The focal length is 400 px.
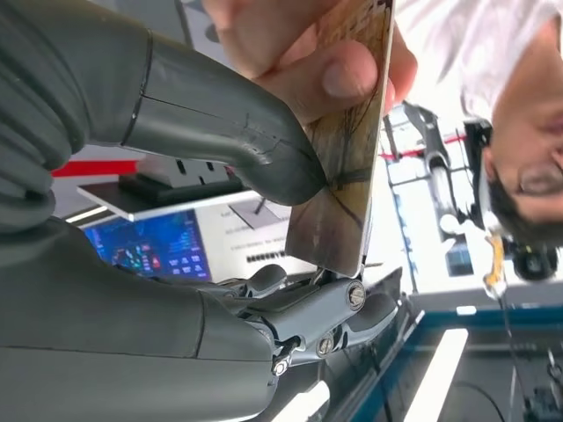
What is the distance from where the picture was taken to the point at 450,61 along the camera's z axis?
0.58 metres

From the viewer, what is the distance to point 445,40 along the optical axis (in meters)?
0.56

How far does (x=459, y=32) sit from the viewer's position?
1.820 ft

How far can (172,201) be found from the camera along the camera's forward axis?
101.8 centimetres

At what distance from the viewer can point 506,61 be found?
0.56 meters

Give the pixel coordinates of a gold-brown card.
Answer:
(341, 168)

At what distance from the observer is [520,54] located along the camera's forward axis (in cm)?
54.8

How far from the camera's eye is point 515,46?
54.6cm
